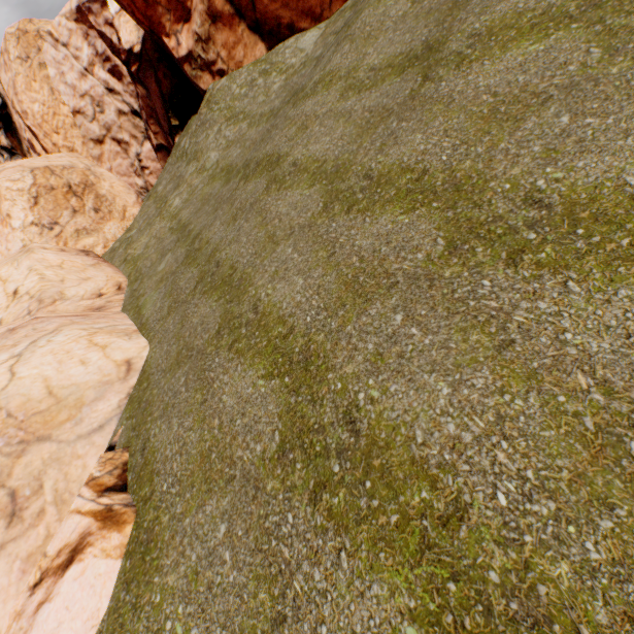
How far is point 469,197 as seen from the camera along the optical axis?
13.8 feet

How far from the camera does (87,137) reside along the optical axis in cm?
4941

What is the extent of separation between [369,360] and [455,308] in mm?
1067

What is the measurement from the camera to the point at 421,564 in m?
2.48

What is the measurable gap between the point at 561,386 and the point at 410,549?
1732 mm

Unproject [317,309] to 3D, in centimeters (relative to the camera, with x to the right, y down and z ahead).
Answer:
(0, -10, 475)

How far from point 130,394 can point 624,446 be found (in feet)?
28.2

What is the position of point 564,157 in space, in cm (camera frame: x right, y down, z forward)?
(275, -178, 368)

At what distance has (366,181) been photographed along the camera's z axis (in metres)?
5.88

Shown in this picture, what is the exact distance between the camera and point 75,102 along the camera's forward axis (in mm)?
47426

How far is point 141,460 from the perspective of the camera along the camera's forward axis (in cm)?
562

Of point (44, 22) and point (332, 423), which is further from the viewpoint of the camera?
point (44, 22)

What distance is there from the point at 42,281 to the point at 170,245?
17.5ft

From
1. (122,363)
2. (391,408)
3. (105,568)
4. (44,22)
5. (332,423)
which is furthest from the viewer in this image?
(44,22)

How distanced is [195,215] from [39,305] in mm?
6901

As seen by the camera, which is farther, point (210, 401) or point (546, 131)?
point (210, 401)

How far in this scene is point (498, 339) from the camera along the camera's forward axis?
3039 millimetres

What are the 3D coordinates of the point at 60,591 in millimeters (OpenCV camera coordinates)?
(-3424, 3656, 4401)

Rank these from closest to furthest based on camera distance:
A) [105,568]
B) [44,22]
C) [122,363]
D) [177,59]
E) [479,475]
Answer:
[479,475] < [105,568] < [122,363] < [177,59] < [44,22]

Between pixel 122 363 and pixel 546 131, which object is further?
pixel 122 363

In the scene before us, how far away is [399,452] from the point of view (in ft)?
9.81

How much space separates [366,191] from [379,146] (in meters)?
1.18

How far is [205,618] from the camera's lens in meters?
3.29
